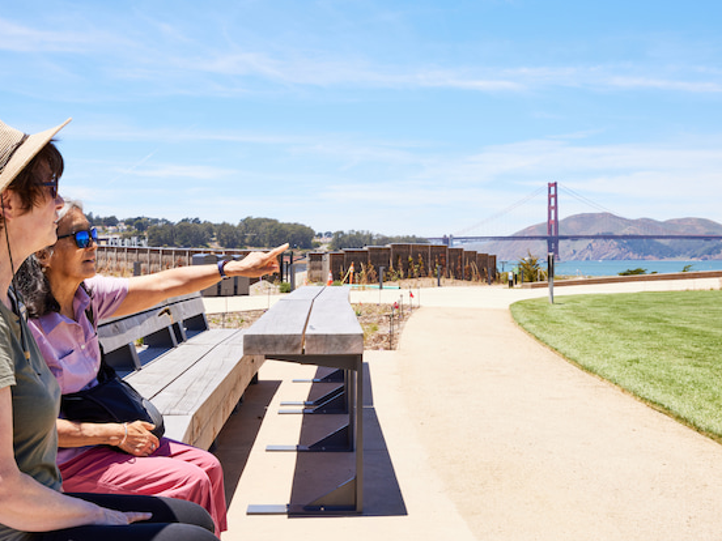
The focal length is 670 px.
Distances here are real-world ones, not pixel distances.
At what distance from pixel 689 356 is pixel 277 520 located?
19.5ft

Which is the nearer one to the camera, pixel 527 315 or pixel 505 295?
pixel 527 315

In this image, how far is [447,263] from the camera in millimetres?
22787

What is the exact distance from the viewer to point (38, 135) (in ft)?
5.04

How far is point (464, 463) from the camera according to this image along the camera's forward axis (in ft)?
13.5

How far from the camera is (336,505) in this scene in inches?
136

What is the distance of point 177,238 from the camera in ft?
230

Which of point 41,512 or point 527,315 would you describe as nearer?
point 41,512

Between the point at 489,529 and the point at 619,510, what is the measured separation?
29.0 inches

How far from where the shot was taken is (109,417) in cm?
214

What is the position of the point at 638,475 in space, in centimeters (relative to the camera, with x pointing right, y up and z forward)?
(164, -121, 388)

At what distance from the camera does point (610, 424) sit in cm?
493

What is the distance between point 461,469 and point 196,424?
1.76 meters

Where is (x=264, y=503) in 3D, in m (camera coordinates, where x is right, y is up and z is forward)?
(-0.50, -1.22, 3.53)

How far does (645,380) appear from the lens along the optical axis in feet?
20.3

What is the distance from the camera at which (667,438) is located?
15.0 ft

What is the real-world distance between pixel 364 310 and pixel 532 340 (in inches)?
154

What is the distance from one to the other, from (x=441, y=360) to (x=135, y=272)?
16172 millimetres

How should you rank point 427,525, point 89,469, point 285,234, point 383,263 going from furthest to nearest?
point 285,234 > point 383,263 > point 427,525 > point 89,469

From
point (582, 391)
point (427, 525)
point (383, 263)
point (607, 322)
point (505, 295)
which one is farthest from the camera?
point (383, 263)

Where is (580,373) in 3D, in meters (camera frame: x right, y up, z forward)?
(2.23, -1.05, 6.73)

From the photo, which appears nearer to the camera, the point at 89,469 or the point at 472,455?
the point at 89,469

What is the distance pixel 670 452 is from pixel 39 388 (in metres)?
4.02
